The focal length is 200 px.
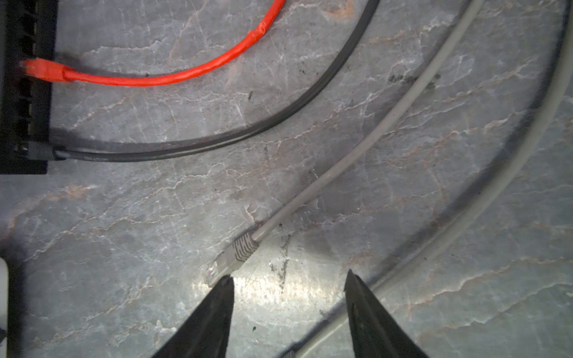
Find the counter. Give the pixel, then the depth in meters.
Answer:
(403, 248), 0.124 meters

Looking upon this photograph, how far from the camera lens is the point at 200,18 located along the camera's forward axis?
0.469 ft

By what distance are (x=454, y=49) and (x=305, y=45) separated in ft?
0.288

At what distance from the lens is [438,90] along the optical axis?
119 millimetres

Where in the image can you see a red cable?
[173, 78]

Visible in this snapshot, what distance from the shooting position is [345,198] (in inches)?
5.08

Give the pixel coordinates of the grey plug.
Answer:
(230, 259)

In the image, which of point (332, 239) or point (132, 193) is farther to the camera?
point (132, 193)

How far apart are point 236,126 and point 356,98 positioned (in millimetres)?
81

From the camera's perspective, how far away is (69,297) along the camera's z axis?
0.169 meters

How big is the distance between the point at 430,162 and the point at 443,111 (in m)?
0.029

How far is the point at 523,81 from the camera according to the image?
11.2cm

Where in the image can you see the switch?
(24,92)

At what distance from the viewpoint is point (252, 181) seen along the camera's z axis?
139 mm

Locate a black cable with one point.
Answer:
[218, 144]

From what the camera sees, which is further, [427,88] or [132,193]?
[132,193]

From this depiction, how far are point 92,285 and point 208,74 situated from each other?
185 mm

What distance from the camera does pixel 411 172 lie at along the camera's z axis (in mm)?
122

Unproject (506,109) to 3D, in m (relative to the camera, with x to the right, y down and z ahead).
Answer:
(0.123, -0.033, 0.114)

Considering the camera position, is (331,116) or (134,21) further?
(134,21)

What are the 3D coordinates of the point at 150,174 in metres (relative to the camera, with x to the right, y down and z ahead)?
(-0.105, 0.002, 0.153)

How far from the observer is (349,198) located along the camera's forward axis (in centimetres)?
12.9
